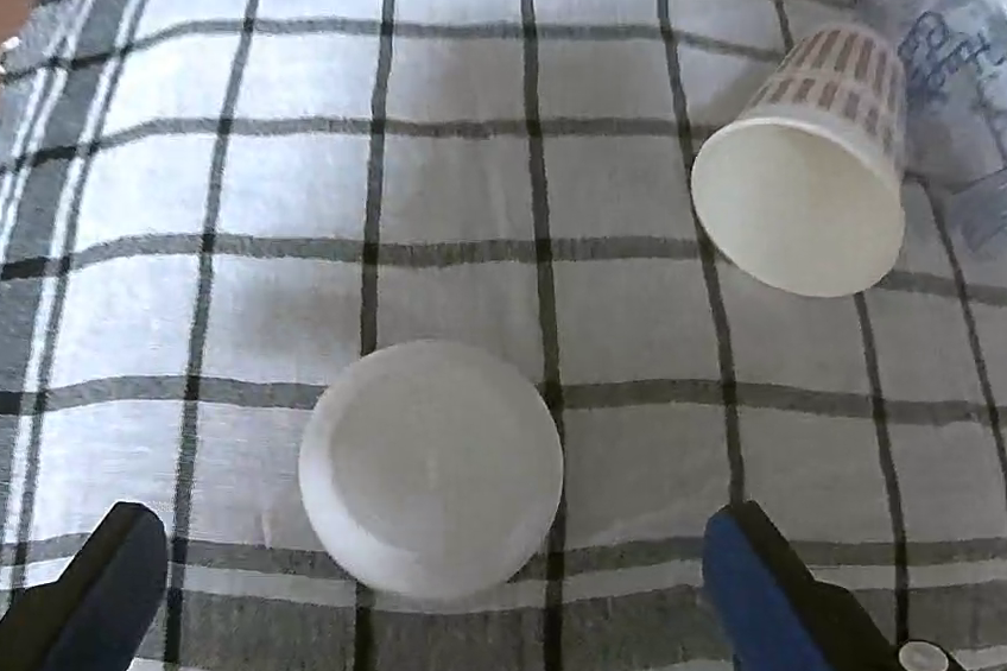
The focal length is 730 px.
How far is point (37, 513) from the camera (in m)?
0.21
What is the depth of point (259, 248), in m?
0.25
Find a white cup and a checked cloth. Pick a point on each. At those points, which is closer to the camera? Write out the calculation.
White cup: pixel (430, 468), depth ≈ 16.0 cm
Checked cloth: pixel (323, 97), depth ≈ 27.8 cm
Compare the depths: 16.0 < 27.8
Closer: white cup
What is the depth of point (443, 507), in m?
0.16
